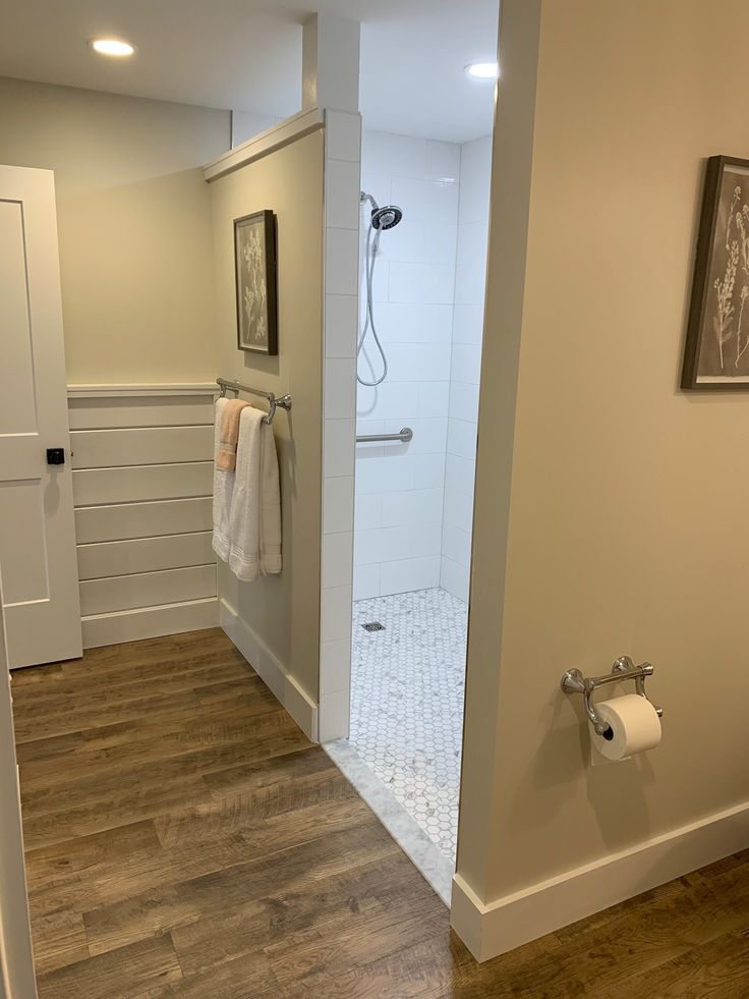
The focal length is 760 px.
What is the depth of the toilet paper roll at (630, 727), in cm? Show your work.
Endpoints: (591, 727), (662, 727)
Physical span ≈ 16.3 cm
Span in pixels = 662 - 591 = 71 px
Distance from the camera = focal length · physical span / span in pixels = 760 · 16.3 / 71 = 174.5 cm
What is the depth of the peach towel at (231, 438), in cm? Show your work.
Endpoints: (235, 398), (219, 469)
Physical span ≈ 28.1 cm
Span in pixels = √((235 - 219)² + (469 - 398)²) = 73 px
Distance from the camera = focal length · physical span / span in pixels = 760 · 28.1 / 73 = 292.5 cm
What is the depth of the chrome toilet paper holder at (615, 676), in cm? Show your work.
Endpoints: (591, 724), (652, 665)
Physical span ≈ 20.0 cm
Span in pixels = √((652 - 591)² + (724 - 665)²) = 85 px
Distance from the camera = focal length · physical span / span in pixels = 760 · 20.0 / 85 = 178.8 cm
